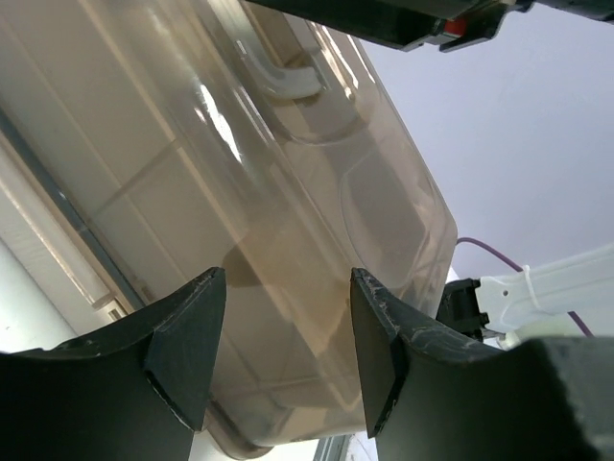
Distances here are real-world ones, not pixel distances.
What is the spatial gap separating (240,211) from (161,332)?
7.3cm

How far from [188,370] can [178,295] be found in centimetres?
2.1

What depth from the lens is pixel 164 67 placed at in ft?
0.456

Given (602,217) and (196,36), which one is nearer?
(196,36)

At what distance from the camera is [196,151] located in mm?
143

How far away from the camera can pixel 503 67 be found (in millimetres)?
579

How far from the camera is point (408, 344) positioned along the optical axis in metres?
0.073

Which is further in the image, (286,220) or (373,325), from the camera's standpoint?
(286,220)

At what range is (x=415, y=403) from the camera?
0.063m

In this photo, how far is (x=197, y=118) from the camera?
14.2cm

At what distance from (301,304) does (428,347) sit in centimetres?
8.6

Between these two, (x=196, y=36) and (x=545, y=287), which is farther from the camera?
(x=545, y=287)

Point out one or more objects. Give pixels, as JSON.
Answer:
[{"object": "lid", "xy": [278, 182]}]

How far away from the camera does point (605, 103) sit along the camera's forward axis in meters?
0.558

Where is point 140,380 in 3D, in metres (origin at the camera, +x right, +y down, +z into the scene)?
(-0.030, 0.028, 0.071)

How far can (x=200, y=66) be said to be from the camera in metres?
0.142

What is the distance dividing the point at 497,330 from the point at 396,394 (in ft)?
1.517

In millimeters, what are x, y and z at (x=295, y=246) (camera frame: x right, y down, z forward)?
(-2, 5, 155)
